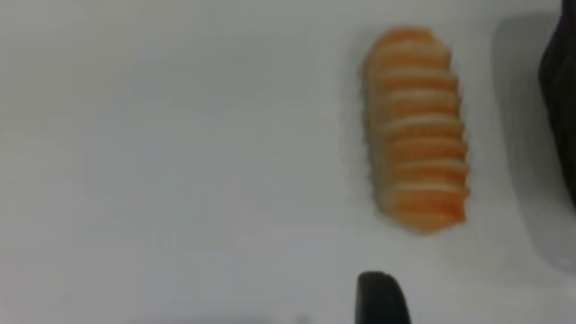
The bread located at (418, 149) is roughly 6 centimetres across.
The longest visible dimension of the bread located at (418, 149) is 15 centimetres.
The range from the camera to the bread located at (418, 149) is 42 centimetres.
